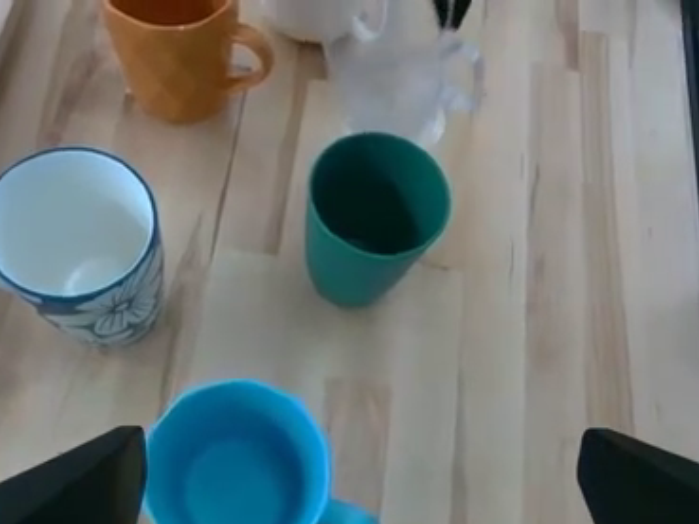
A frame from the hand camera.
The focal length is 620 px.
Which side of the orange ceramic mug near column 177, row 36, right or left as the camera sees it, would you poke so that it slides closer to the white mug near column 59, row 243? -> right
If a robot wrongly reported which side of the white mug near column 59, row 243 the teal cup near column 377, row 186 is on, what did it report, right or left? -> left
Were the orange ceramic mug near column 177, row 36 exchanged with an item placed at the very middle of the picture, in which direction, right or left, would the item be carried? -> left
